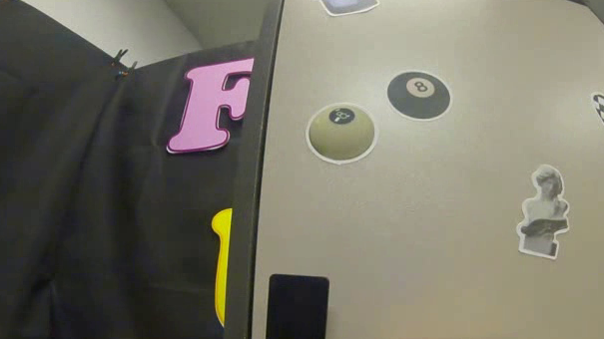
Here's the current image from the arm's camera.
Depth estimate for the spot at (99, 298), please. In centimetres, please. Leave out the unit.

58.6

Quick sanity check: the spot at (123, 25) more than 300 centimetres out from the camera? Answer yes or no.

no

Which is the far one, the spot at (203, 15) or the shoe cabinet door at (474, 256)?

spot at (203, 15)

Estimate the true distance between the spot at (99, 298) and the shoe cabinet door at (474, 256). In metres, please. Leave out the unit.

0.757

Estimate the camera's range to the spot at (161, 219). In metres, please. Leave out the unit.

0.654

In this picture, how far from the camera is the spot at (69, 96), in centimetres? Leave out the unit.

73.6

